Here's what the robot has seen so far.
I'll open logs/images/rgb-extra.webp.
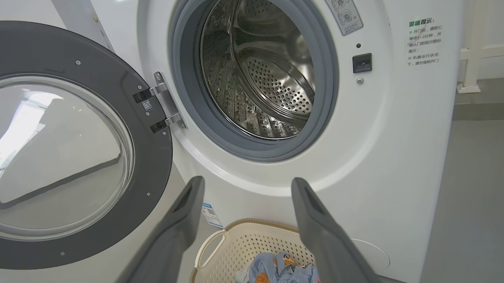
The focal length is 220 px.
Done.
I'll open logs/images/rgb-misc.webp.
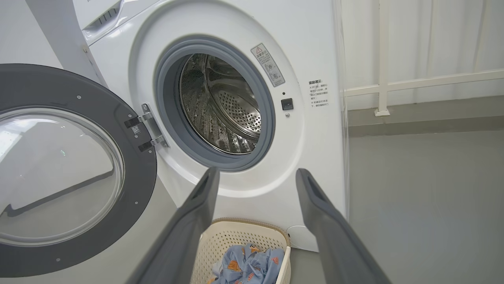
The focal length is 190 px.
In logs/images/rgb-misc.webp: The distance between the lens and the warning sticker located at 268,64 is 13.6 in.
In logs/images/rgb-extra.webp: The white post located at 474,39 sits 30.1 in from the camera.
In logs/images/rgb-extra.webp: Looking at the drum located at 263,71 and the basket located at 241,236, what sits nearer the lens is the basket.
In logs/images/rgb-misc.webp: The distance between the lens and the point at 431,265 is 17.5 in.
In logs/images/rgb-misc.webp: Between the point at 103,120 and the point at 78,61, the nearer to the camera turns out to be the point at 103,120.
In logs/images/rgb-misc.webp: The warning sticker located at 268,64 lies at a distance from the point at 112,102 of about 14.8 in.
